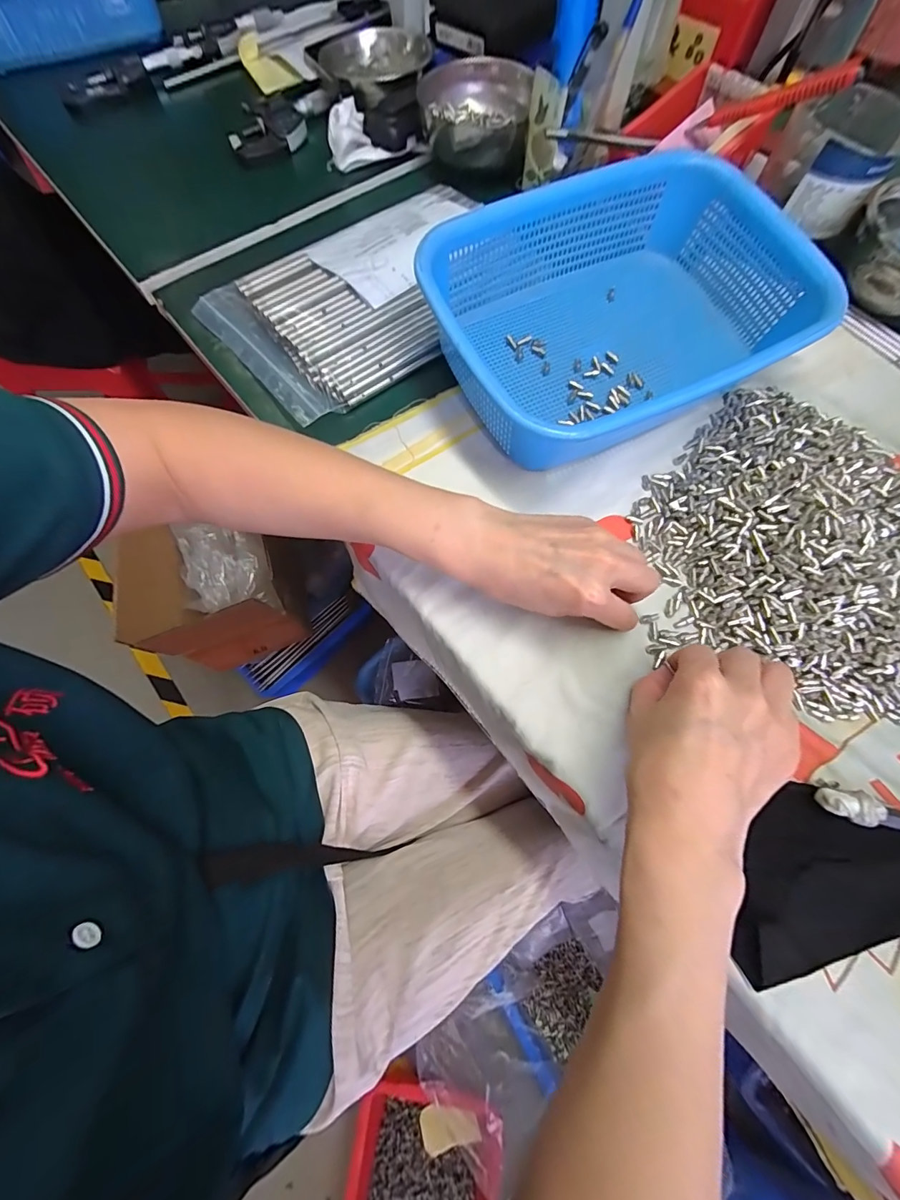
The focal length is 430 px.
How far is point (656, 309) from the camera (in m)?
0.302
